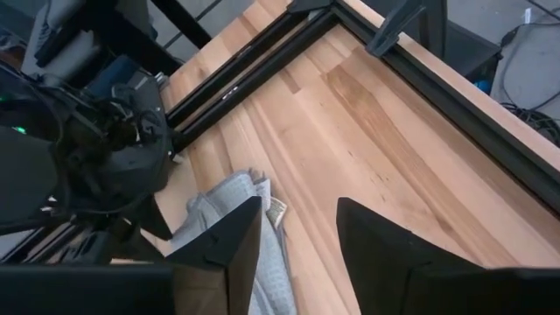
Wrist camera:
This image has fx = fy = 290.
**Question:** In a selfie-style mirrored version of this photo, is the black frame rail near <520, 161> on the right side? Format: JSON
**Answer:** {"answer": "no"}

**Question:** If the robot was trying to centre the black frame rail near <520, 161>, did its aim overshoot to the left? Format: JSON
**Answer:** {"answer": "yes"}

